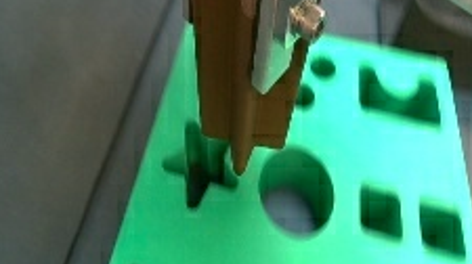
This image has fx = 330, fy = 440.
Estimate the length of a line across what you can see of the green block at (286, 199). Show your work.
Physical span ≈ 23.4 cm
Edges: (131, 199), (468, 199)
Apparent span = 468 - 131 = 337 px
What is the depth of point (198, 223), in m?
0.221
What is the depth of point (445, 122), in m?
0.253
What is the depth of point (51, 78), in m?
0.269
